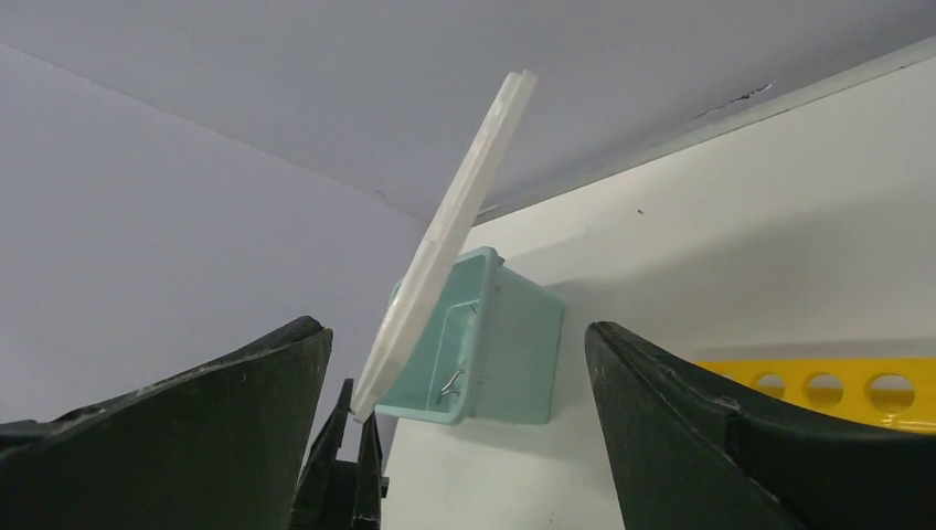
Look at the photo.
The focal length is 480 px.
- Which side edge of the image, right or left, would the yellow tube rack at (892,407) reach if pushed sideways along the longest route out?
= left
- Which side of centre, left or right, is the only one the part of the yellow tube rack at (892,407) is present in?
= right
